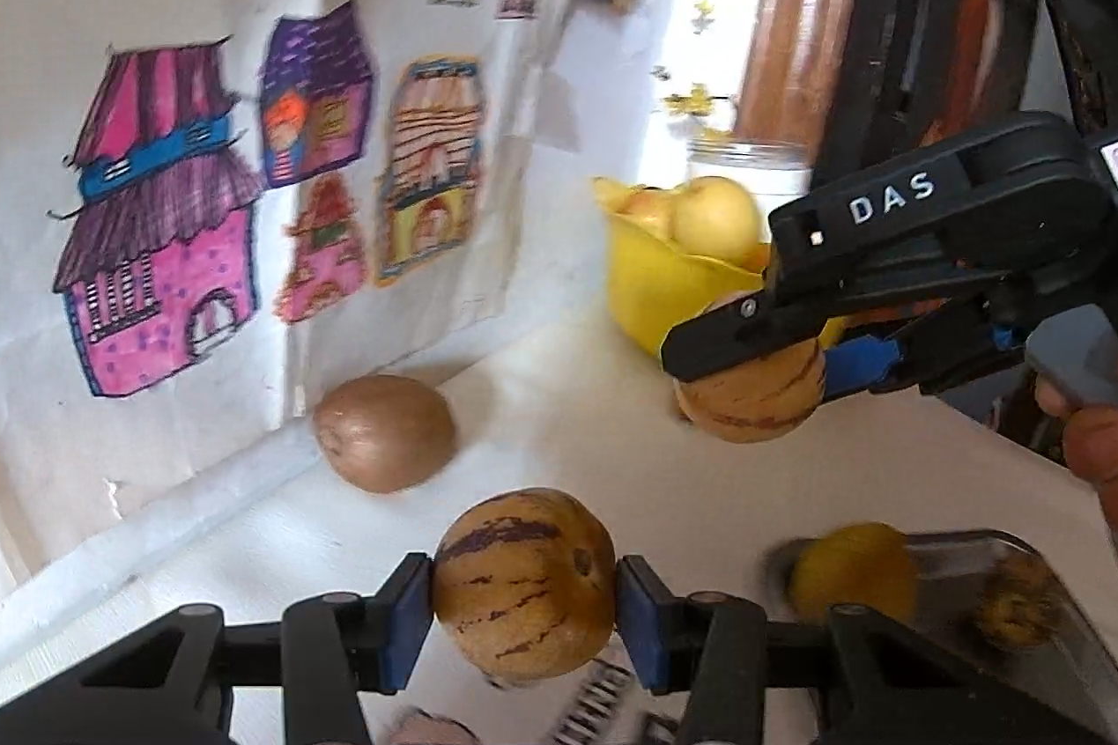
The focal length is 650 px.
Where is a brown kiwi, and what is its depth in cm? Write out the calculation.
Position in the image: (386, 431)
Endpoints: (323, 455), (449, 408)
Apparent size = √((449 − 323)² + (455 − 408)²) = 134 px
Physical size ≈ 5.9 cm
Distance = focal length × physical size ÷ apparent size = 650 × 5.9 ÷ 134 = 28.6 cm
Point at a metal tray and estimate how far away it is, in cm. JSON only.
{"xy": [1064, 594], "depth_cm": 22.1}
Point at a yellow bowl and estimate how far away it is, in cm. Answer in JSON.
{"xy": [659, 295], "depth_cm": 39.5}
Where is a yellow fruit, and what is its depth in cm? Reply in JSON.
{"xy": [853, 577], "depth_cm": 22.0}
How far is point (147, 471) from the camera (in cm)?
19.9
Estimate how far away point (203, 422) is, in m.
0.218
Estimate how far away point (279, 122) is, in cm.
19.6
